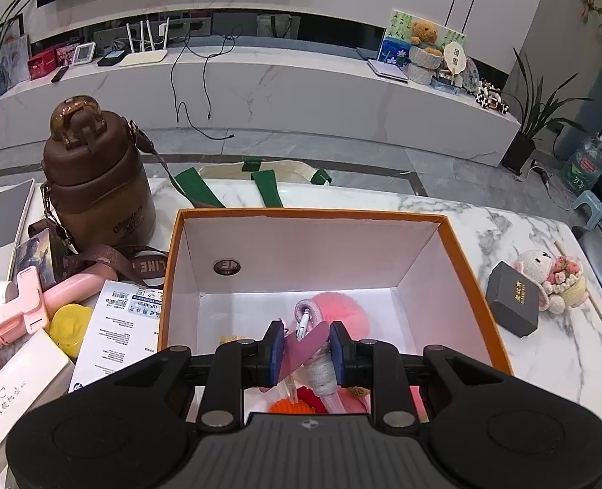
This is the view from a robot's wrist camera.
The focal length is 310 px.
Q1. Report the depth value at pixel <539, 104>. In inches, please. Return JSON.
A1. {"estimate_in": 46.3}

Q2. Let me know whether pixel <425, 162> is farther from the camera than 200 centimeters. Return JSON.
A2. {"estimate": false}

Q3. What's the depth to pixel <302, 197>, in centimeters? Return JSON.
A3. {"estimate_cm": 40.5}

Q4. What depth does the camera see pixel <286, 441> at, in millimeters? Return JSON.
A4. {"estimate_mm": 51}

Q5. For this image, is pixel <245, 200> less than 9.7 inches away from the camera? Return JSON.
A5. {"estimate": false}

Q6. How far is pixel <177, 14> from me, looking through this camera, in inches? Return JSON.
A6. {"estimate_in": 39.1}

